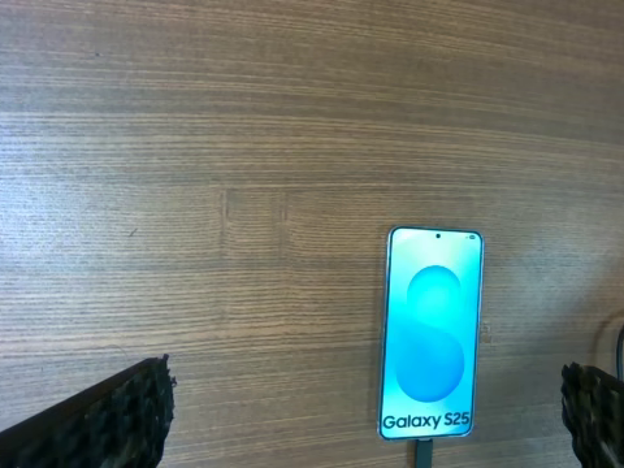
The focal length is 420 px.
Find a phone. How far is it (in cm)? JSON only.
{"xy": [434, 255], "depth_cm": 29.3}
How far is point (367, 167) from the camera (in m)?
0.290
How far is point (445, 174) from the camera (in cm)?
30.5
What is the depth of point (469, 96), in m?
0.311
